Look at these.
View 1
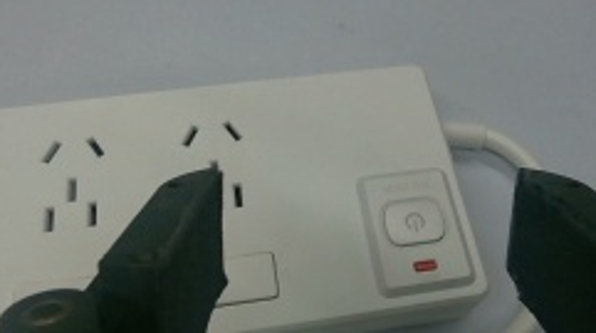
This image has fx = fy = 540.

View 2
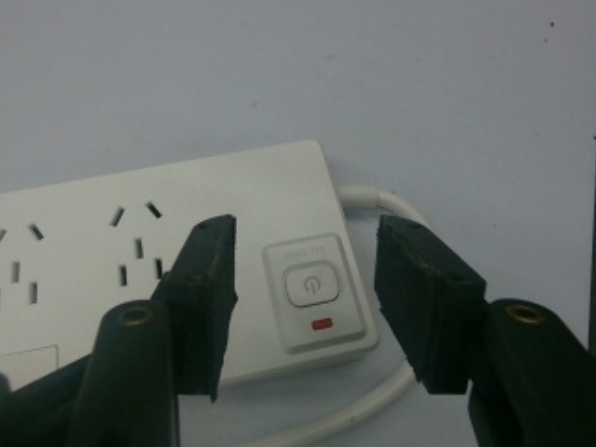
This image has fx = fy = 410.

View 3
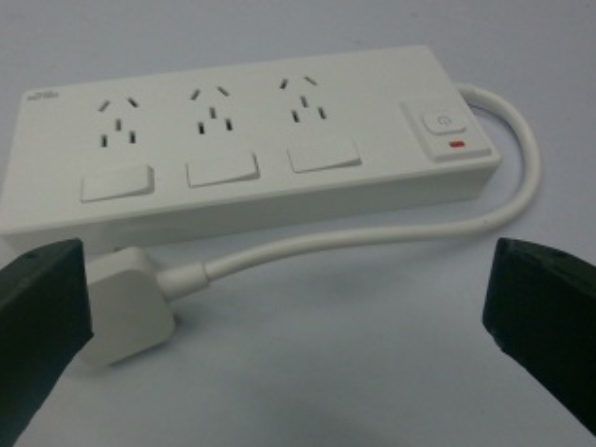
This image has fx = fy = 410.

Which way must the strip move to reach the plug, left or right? Left.
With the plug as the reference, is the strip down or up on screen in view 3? Up.
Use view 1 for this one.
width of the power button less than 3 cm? Yes.
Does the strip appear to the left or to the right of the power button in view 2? Left.
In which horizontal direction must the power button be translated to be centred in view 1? Left.
